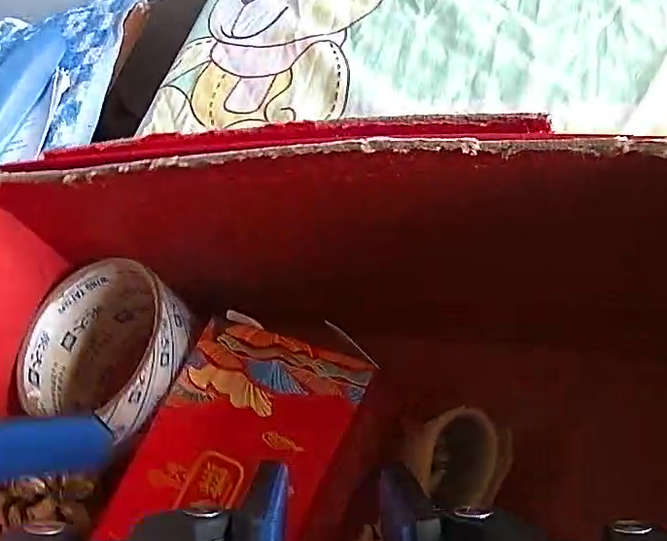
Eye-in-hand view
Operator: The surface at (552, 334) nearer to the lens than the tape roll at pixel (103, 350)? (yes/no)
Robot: Yes.
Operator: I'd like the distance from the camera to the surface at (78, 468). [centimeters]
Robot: 19.4 cm.
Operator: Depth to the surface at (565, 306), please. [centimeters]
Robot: 24.3 cm.
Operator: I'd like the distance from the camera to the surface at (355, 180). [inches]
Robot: 8.3 in.
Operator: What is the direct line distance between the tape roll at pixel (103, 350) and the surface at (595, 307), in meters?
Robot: 0.238 m.
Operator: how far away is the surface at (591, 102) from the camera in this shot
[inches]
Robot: 13.3 in.
